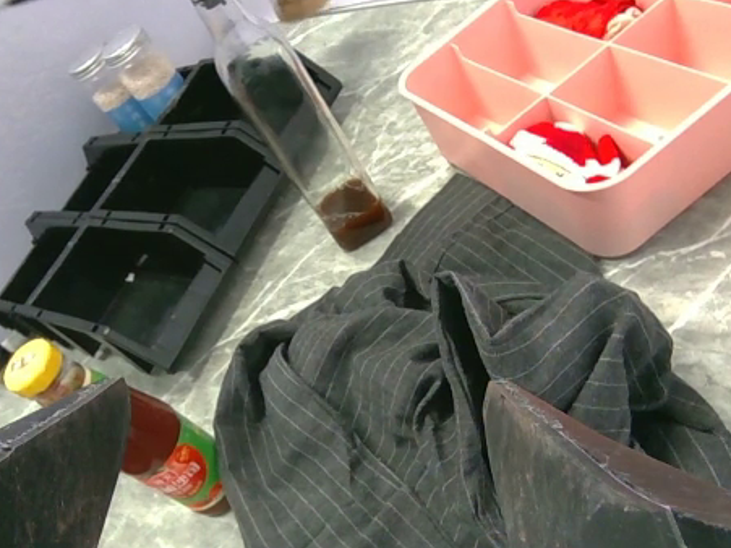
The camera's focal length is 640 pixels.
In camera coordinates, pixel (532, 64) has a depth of 0.585 meters.
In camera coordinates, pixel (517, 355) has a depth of 0.296 meters.
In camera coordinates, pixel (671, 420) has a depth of 0.345 meters.
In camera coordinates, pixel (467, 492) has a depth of 0.308 meters.
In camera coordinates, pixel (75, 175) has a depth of 0.844 meters.
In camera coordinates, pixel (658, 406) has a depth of 0.342 meters.
